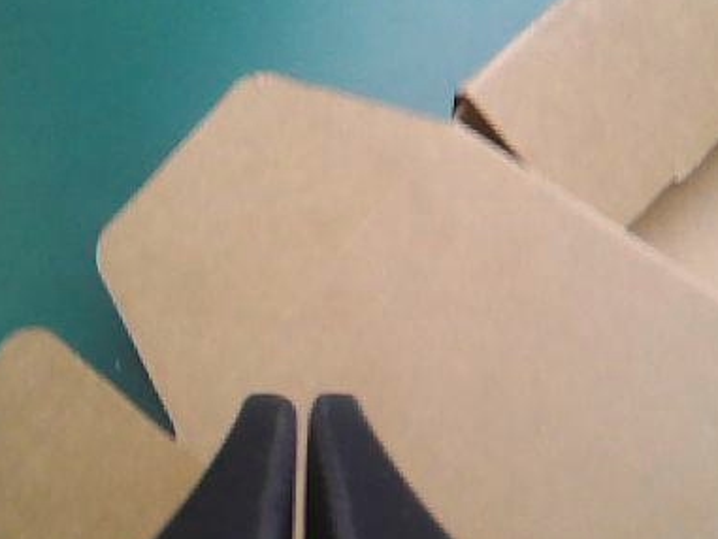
The actual distance between the point at 234,506 and the point at 70,159 is close to 0.39 m.
As far as I can tell, the point at 32,153 is 0.45 m from the camera.
Between the point at 234,506 and the point at 70,159, the nearer to the camera turns out to be the point at 234,506.
The distance from the camera to the point at 391,494 comes out to 0.10 m.
